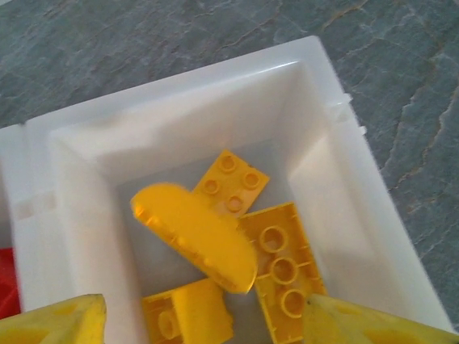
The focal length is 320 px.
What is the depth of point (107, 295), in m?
0.131
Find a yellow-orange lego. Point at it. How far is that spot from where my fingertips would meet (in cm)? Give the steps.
Where the fingertips would meet: at (204, 309), depth ≈ 9.3 cm
Yellow-orange lego: at (188, 319), depth ≈ 14.5 cm
Ahead = object depth - fingertip depth = 14.5 - 9.3 = 5.2 cm
Right of the fingertips ≈ -0.7 cm
Down from the fingertips ≈ 2.4 cm
Total distance = √(ahead² + right² + down²) = √(5.2² + (-0.7)² + 2.4²) = 5.8 cm
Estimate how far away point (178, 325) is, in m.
0.149
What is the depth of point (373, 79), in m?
0.204
